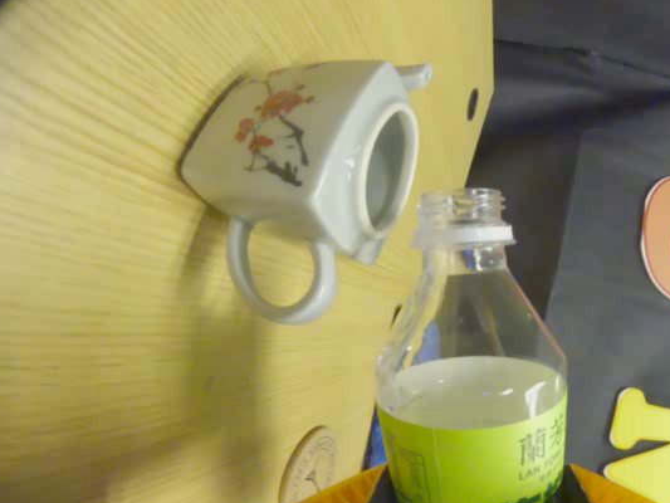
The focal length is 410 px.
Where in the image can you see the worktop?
(55, 336)

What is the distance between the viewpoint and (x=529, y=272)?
57.9cm

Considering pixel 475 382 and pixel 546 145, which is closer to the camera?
pixel 475 382

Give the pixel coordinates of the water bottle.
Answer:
(469, 438)

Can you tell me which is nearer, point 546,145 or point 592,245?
point 592,245

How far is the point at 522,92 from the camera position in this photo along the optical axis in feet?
2.335

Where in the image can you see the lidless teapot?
[307,160]

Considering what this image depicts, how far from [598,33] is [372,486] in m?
0.916

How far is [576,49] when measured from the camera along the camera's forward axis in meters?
0.663

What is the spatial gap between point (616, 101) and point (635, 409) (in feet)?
2.318

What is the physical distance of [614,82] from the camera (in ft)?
2.124

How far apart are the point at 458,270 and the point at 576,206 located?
2.030ft

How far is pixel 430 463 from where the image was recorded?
90 mm

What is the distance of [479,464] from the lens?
0.275 feet

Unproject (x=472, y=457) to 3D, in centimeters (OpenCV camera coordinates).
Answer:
(3.1, 5.9, 8.4)

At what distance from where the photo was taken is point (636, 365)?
1.549ft

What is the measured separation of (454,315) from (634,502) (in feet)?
0.274

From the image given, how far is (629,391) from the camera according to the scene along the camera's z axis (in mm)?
460

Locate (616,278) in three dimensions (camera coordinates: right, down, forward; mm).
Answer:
(450, 42, 532)

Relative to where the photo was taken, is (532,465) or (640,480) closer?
(532,465)
